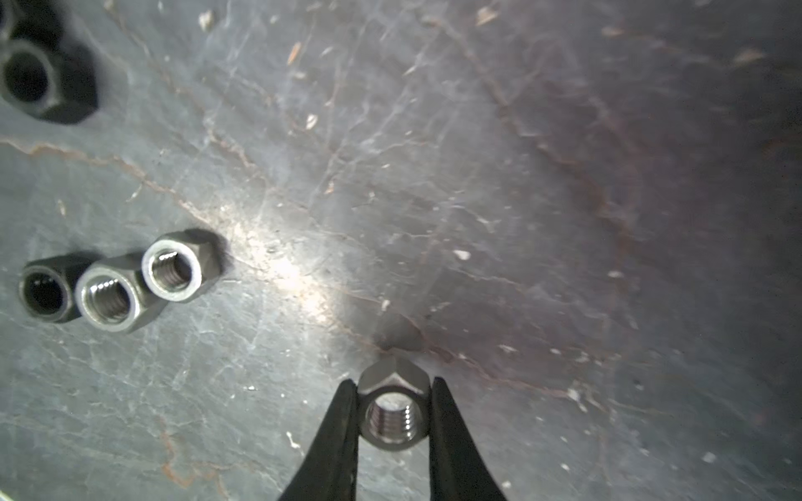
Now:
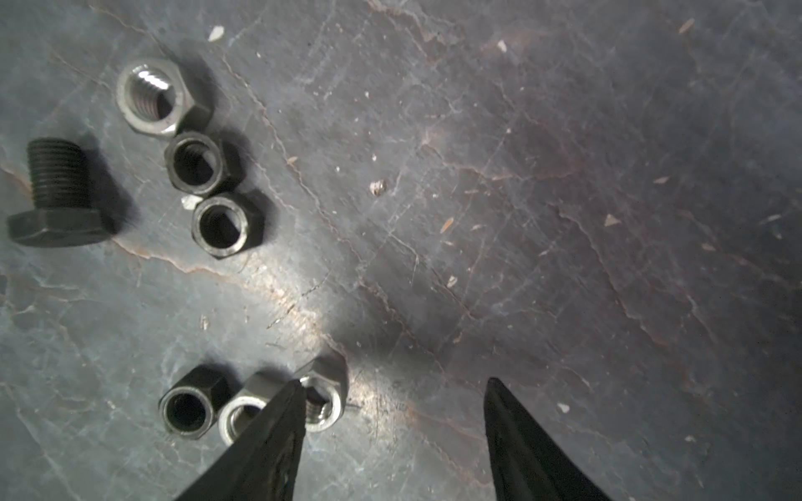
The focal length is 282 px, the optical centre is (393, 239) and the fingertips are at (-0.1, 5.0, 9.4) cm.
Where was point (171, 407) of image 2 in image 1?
[28, 290]
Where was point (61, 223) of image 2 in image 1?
out of view
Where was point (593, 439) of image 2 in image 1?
[501, 286]
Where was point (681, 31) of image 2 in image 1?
out of view
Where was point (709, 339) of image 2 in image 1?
[625, 149]
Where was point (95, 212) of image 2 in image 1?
out of view
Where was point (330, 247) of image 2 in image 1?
[171, 101]
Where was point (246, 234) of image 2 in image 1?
[54, 83]
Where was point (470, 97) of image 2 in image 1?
out of view
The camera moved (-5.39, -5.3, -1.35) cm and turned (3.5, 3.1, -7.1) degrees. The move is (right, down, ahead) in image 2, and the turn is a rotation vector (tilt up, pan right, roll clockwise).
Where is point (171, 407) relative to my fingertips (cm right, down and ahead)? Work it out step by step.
In image 1: (28, 290)
Lens distortion: small
Corrected for the turn = (28, 290) rotated by (-3.5, -3.1, 7.1) degrees = (-24, 262)
Parallax in x = -24 - 171 = -195 px
Pixels from centre = -24 - 393 = -417 px
Depth = (focal length * move right - pixels from centre * move ahead) / parallax = (282 * (-5.39) - (-417) * (-1.35)) / (-195) = (-1519.98 - 562.95) / (-195) = -2082.93 / (-195) = 10.7 cm
Right of the camera ≈ -8.5 cm
Down from the camera ≈ 6.0 cm
Offset = (right, down, depth) - fingertips = (-8.5, 6.0, 10.7) - (-0.1, 5.0, 9.4) = (-8.4, 1.0, 1.3) cm
Is that point where the fingertips would close? no
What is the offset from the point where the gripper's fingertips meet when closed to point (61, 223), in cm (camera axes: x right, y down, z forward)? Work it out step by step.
In image 1: out of view, so can't triangulate
Depth ≈ 9.2 cm
Right of the camera = (x - centre x) * depth / focal length = (61 - 393) * 9.2 / 282 = -10.8 cm
Down from the camera = (y - centre y) * depth / focal length = (223 - 239) * 9.2 / 282 = -0.5 cm
Offset = (right, down, depth) - fingertips = (-10.8, -0.5, 9.2) - (-0.1, 5.0, 9.4) = (-10.7, -5.5, -0.2) cm
Is that point where the fingertips would close? no
